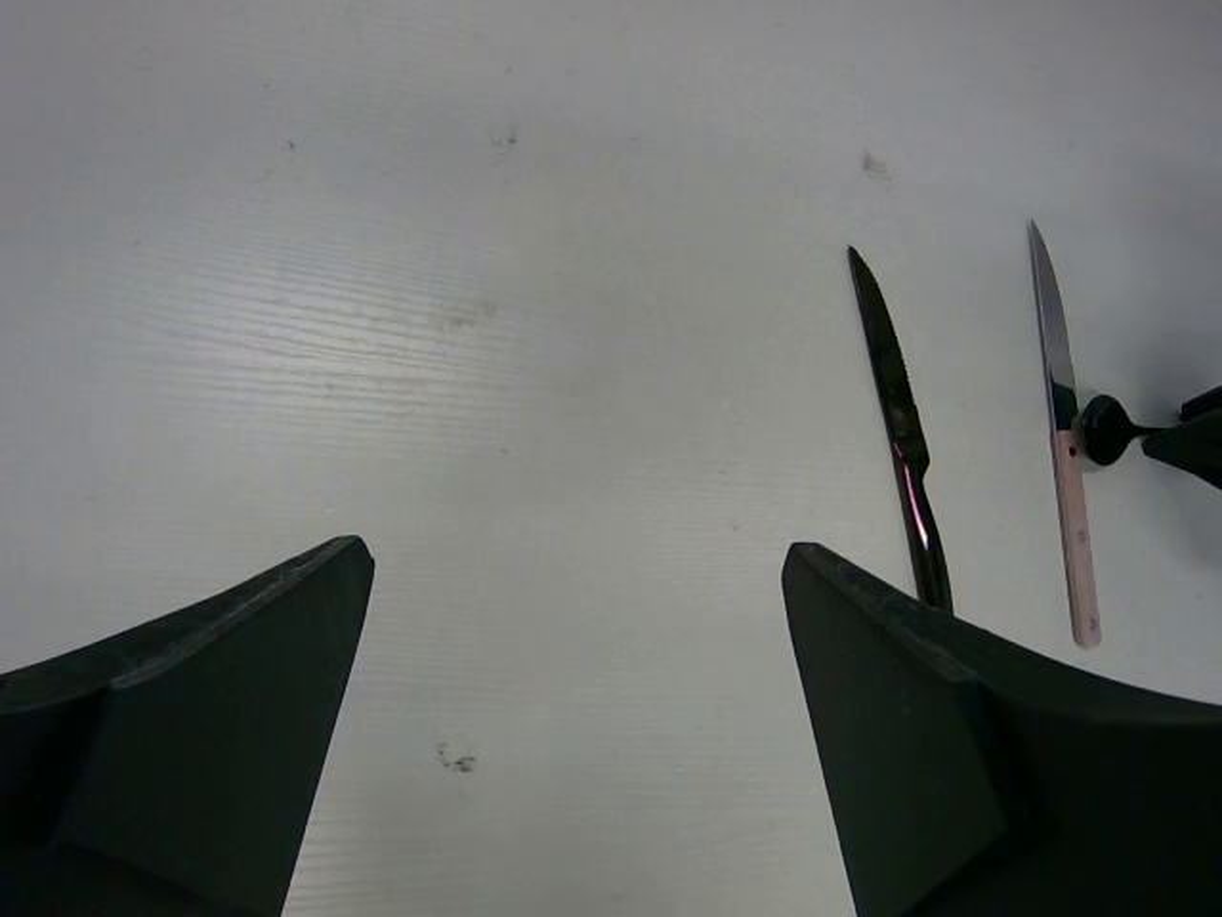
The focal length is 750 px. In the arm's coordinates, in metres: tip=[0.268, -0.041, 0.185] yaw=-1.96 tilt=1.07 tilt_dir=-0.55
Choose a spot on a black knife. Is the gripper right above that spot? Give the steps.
Black knife: pixel (909, 453)
Going straight down, the gripper lands at: (473, 573)
Gap right in the picture ≈ 0.214 m
Gap up in the picture ≈ 0.062 m
Picture right, in the arm's axes = (cos(yaw), sin(yaw)) = (cos(-1.96), sin(-1.96)) = (-0.379, -0.925)
Picture up, in the arm's axes = (-sin(yaw), cos(yaw)) = (0.925, -0.379)
Move = gap right × picture right + gap up × picture up = 0.214 × (-0.379, -0.925) + 0.062 × (0.925, -0.379) = (-0.024, -0.221) m
Target = tip + move = (0.268, -0.041) + (-0.024, -0.221) = (0.244, -0.262) m
Length of the move = √((-0.024)² + (-0.221)²) = 0.222 m
Lined up (within 0.02 m)? 0.222 ≥ 0.02, so no
